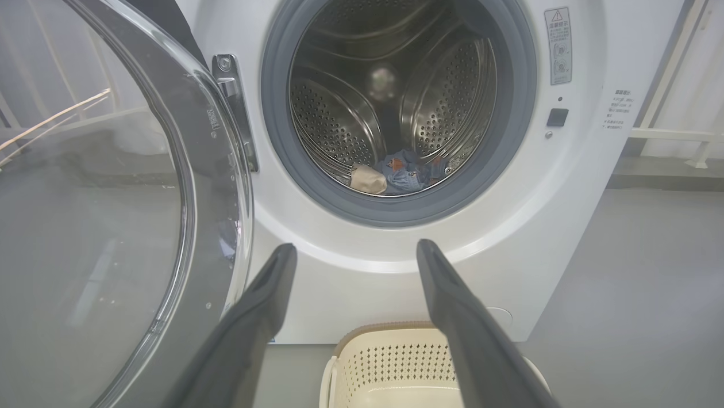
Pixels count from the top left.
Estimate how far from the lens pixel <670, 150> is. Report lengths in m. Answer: 1.374 metres.
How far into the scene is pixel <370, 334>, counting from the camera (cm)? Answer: 45.3 centimetres.
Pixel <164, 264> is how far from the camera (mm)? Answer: 244 millimetres.
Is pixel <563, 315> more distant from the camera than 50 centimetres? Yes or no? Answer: Yes.
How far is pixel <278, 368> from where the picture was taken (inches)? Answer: 20.9 inches.
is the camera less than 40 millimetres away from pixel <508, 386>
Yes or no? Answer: No.
